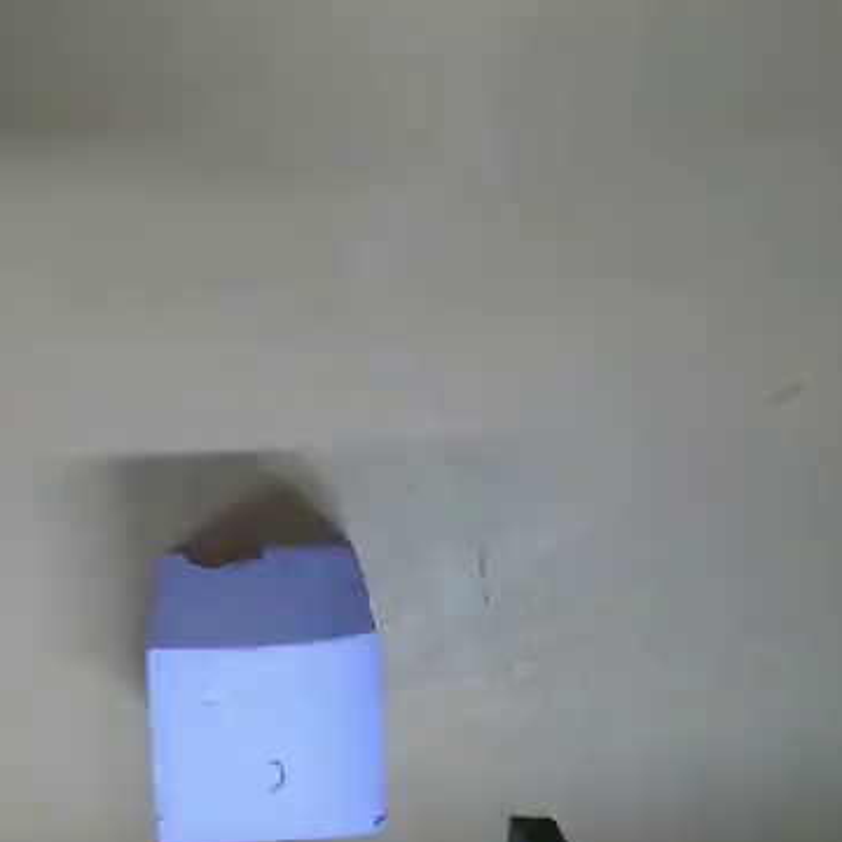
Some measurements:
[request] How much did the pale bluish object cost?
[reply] I can't tell its price from the photo.
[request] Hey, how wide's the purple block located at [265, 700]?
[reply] roughly 56 mm
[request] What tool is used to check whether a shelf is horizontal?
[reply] A spirit level
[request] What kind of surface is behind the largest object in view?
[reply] A plain greyish surface
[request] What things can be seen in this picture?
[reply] A pale blue-purple box-like object, a small black item at the bottom edge, and a plain greyish surface with a few faint marks.
